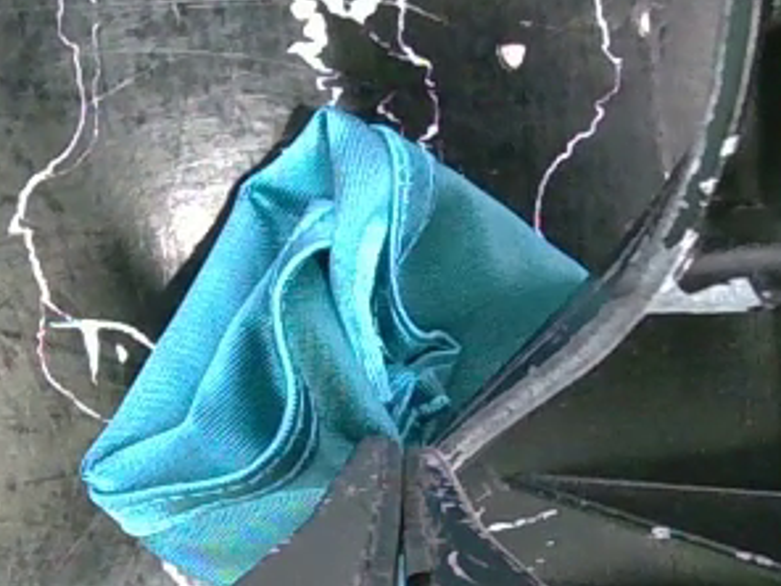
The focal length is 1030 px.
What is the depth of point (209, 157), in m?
0.17
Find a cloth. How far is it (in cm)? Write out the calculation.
Location: (362, 291)
Edges: (133, 534), (462, 180)
Size in pixels = √((462 - 133)² + (534 - 180)²) = 483 px
Actual size ≈ 7.8 cm
Depth = focal length × actual size / size in pixels = 1030 × 7.8 / 483 = 16.6 cm
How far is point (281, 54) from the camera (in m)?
0.17
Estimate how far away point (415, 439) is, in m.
0.16
